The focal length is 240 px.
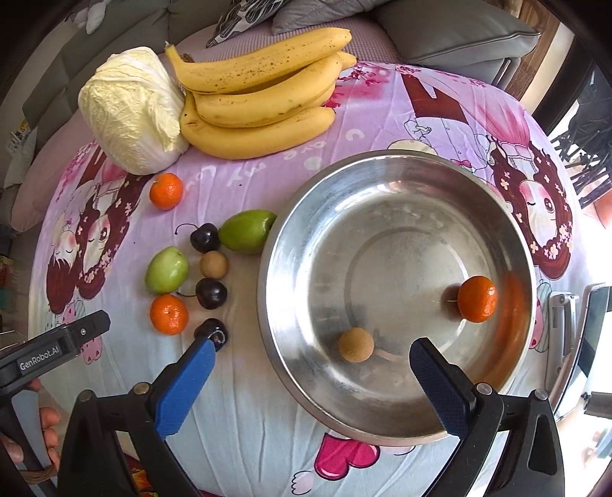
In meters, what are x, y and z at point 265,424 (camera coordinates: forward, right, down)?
(0.166, -0.038, 0.132)

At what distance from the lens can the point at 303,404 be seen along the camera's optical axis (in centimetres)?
14.3

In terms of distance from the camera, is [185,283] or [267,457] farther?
[185,283]

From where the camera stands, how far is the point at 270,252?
0.551ft

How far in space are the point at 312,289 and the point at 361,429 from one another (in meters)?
0.117

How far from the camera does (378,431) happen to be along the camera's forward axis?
0.136m

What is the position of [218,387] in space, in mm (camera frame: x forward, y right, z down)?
(178, -82, 105)

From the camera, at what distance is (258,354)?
18.3cm

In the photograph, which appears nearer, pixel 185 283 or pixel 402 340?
pixel 402 340

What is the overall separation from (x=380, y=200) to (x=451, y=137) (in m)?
0.142

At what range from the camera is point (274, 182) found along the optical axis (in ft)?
0.714

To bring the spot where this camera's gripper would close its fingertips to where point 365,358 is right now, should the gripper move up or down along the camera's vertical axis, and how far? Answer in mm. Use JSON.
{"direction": "down", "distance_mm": 29}

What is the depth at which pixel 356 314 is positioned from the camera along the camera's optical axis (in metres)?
0.184

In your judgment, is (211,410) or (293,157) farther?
(293,157)

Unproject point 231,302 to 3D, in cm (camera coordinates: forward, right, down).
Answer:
(19.7, -6.9, 2.9)

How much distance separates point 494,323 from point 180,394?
0.235 m

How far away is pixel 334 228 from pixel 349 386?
13.3 cm

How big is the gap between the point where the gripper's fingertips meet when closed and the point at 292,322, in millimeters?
48

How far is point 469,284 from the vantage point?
156mm

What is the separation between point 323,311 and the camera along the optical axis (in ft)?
0.613

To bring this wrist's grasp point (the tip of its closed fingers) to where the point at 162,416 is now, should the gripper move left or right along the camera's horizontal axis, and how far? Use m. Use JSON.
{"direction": "left", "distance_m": 0.048}

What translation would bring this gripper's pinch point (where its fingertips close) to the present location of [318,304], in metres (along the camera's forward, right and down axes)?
(0.059, 0.006, -0.008)

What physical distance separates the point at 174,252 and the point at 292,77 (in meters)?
0.207

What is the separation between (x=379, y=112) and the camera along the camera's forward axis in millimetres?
228

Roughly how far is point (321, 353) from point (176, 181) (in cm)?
22.5
